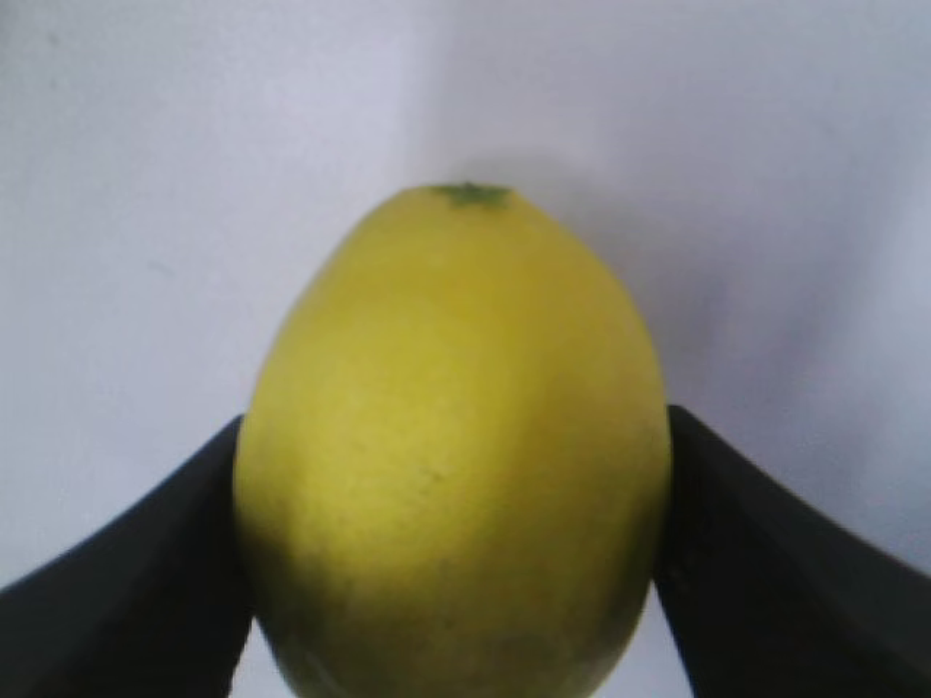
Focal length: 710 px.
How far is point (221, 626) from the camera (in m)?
0.094
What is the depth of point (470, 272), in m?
0.089
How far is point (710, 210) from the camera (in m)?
0.140
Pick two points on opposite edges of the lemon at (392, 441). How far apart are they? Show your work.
Physical span ≈ 5.9 cm
Edge pixels: (240, 441), (668, 441)
Span in the image = 668 − 240 = 428 px
